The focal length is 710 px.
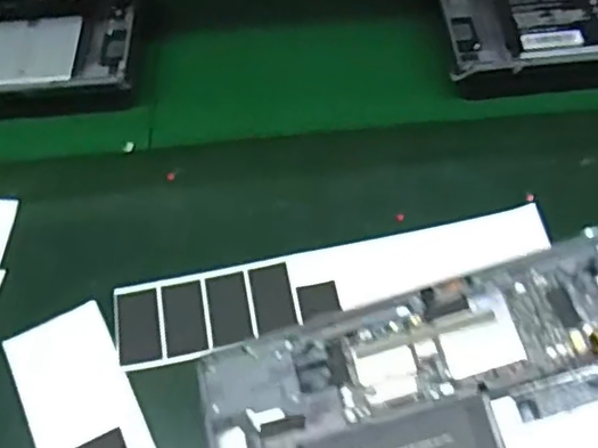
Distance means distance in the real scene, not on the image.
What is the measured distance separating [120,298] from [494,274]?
8.88 inches

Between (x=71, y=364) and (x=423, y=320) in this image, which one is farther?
(x=71, y=364)

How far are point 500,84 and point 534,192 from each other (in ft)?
0.290

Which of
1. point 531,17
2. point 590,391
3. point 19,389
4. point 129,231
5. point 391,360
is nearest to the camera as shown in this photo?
point 590,391

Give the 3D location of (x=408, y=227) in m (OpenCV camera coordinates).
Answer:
(0.072, 0.003, 0.456)

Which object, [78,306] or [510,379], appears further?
[78,306]

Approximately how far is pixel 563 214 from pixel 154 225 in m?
0.262

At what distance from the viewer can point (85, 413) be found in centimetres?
39.7

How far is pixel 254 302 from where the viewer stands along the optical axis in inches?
16.92

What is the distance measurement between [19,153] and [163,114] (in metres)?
0.102

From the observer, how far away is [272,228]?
0.457m

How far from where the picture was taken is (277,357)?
0.373 meters

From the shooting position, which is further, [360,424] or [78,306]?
[78,306]

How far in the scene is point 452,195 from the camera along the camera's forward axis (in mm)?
460

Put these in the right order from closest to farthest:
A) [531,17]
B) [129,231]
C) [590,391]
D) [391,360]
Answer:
[590,391]
[391,360]
[129,231]
[531,17]

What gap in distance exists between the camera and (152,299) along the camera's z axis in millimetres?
440

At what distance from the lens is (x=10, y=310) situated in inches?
17.40

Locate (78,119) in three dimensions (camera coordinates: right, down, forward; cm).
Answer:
(-16.0, -7.5, 54.7)

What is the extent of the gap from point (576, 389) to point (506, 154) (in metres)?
0.196

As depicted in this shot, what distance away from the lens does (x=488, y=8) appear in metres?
0.545

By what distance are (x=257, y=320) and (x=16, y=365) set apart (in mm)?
140

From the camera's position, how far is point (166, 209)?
47.2 centimetres

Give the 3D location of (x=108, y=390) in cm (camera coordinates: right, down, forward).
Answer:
(-10.6, 9.4, 40.3)
